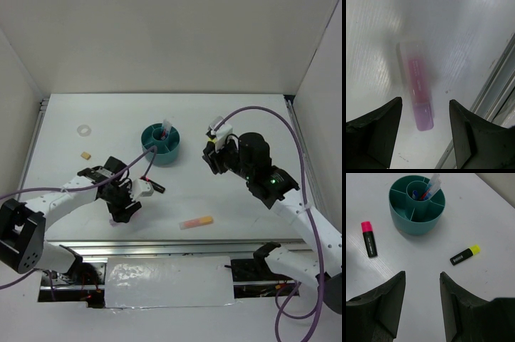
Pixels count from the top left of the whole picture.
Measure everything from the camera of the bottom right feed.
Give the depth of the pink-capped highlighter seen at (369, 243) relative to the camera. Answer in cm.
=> 37.8 cm
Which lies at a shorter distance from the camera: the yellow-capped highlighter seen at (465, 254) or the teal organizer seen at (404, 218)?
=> the teal organizer
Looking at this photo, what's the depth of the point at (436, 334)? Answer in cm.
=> 36.1 cm
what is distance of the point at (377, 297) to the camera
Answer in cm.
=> 7.7 cm
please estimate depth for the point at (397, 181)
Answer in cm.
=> 36.2 cm
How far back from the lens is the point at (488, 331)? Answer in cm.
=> 3.9 cm
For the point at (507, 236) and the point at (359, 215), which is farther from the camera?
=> the point at (507, 236)
